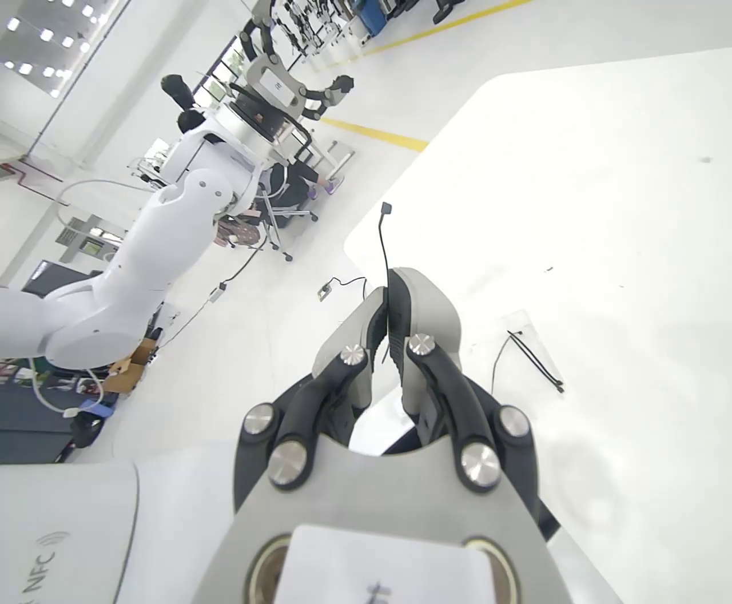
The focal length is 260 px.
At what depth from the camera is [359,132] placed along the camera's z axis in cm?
287.1

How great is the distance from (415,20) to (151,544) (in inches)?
193.76

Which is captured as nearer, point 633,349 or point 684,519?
point 684,519

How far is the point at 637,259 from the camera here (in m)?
0.297

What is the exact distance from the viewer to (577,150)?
1.339 ft

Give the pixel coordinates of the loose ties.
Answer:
(533, 360)

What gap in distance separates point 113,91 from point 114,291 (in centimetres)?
744.0

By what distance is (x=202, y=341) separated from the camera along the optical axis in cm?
277.1

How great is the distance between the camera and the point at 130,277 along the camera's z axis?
1.113 ft

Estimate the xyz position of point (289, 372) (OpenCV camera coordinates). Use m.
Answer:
(-0.644, 0.586, 1.660)

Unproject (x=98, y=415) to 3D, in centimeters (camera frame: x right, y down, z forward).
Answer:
(-391.4, 179.5, 342.7)

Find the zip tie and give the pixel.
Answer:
[382,239]

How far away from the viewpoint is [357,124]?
9.896 ft

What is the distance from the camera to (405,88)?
267.5cm

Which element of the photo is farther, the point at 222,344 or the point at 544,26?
the point at 222,344

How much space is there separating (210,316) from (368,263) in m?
3.167

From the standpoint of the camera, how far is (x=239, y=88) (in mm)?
323

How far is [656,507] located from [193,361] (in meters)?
3.385

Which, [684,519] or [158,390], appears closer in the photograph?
[684,519]
